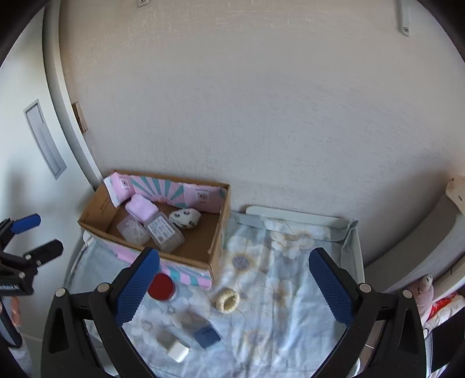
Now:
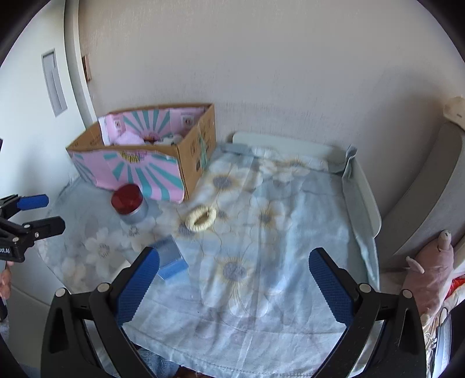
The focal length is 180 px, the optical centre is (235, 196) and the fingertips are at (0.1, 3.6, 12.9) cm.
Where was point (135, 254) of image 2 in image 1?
[178, 330]
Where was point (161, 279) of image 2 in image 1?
[203, 348]
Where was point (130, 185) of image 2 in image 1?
[161, 274]
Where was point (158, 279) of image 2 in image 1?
[201, 348]
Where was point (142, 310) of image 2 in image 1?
[194, 369]
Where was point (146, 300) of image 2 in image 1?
[195, 361]
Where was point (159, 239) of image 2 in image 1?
[196, 319]
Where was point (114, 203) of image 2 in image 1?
[150, 294]
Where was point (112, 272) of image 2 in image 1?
[163, 345]
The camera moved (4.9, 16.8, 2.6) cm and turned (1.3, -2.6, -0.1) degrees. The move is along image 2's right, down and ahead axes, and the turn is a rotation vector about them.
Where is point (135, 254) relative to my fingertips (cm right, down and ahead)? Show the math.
Match in image 1: (178, 330)
Lens distortion: too large to triangulate
Estimated depth ≈ 21.6 cm
Right of the camera ≈ -14.1 cm
Down from the camera ≈ 8.1 cm
Offset = (right, down, depth) − fingertips = (-14.1, 8.1, 21.6) − (0.1, 3.6, 12.9) = (-14.2, 4.5, 8.7) cm
Between the fingers? no
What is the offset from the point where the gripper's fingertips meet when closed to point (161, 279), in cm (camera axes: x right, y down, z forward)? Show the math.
Match in image 1: (203, 348)
Lens distortion: too large to triangulate
Estimated depth ≈ 19.9 cm
Right of the camera ≈ -9.5 cm
Down from the camera ≈ 10.6 cm
Offset = (right, down, depth) − fingertips = (-9.5, 10.6, 19.9) − (0.1, 3.6, 12.9) = (-9.6, 7.0, 7.0) cm
Between the fingers? no
